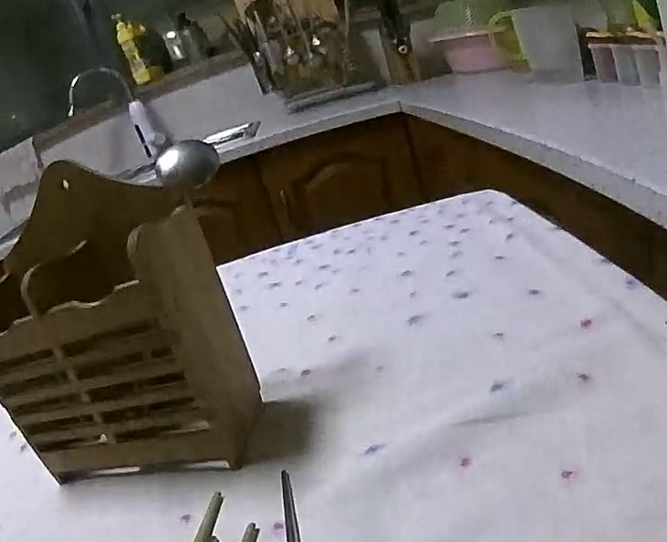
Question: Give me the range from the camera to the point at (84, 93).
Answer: 162.6 centimetres.

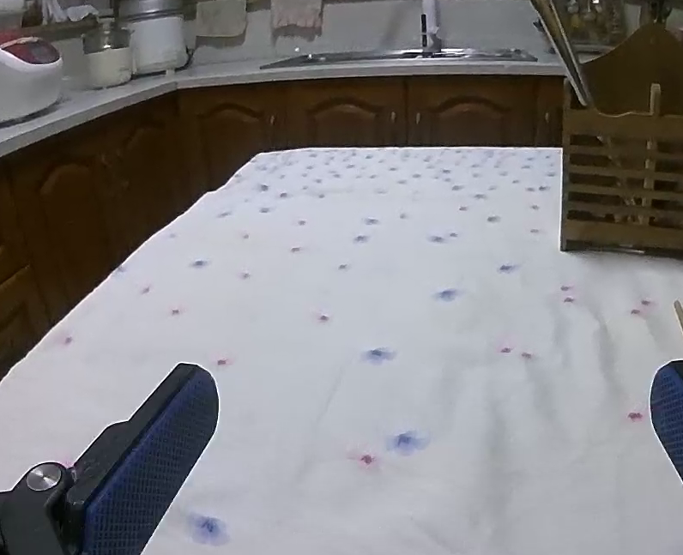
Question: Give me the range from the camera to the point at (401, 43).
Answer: 178.8 centimetres.

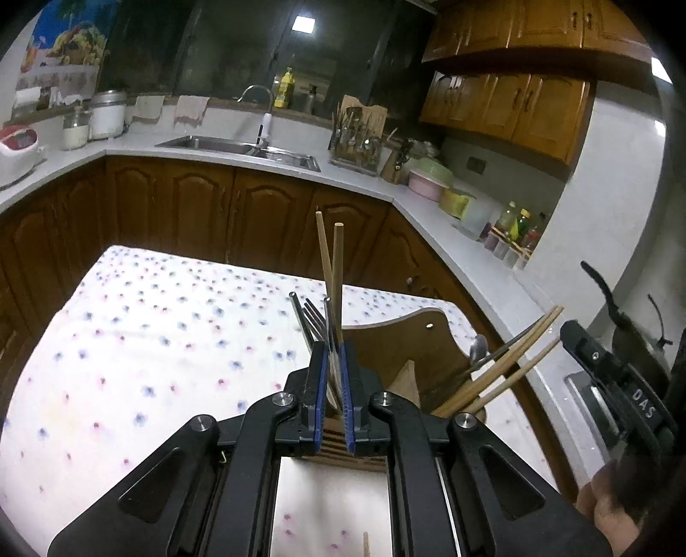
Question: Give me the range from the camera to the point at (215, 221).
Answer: 111.3 centimetres.

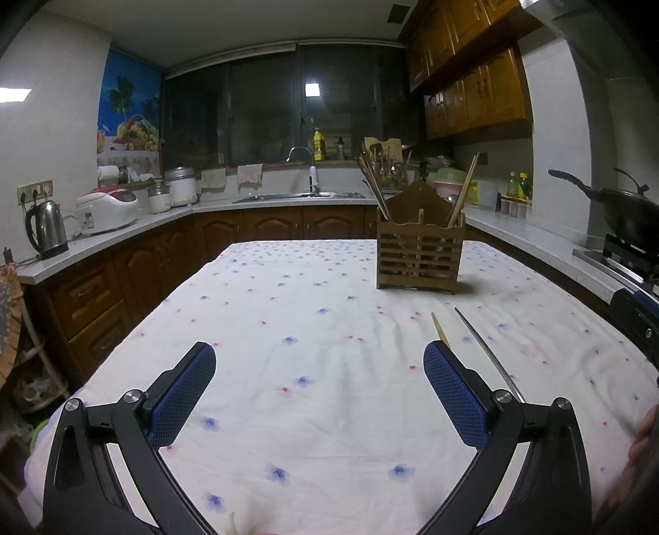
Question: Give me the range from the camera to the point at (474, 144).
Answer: 147.0 centimetres.

